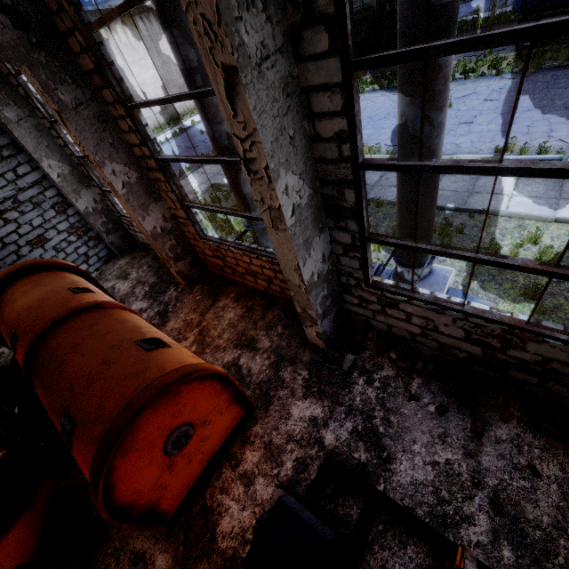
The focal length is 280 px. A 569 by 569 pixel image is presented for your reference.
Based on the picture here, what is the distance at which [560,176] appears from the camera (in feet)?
7.62

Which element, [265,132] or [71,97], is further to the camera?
[71,97]

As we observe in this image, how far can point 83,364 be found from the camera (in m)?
4.12

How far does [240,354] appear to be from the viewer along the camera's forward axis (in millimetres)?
6188

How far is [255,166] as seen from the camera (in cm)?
311

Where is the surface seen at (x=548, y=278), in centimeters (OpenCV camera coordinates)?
(551, -12, 594)

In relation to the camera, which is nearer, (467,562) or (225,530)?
(467,562)

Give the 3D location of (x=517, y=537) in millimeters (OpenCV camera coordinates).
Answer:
(2688, 2914, 3277)

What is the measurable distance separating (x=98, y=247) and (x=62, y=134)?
12.2ft

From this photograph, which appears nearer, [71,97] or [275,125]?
[275,125]

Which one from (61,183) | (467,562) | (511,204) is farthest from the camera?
(61,183)

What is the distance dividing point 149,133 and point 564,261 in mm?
9100

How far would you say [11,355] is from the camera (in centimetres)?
841

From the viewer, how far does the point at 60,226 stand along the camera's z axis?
365 inches

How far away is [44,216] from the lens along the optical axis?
29.2ft

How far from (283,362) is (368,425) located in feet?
6.33

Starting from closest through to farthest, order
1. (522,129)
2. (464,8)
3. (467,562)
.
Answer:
(467,562), (522,129), (464,8)

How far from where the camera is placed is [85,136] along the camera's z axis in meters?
5.41

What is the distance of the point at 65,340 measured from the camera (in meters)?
4.61

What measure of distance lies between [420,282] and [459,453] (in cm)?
277

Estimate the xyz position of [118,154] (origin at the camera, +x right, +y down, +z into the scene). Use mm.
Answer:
(-3445, -2706, 5910)

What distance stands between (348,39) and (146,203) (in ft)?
18.3

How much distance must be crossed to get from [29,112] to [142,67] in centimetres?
2320
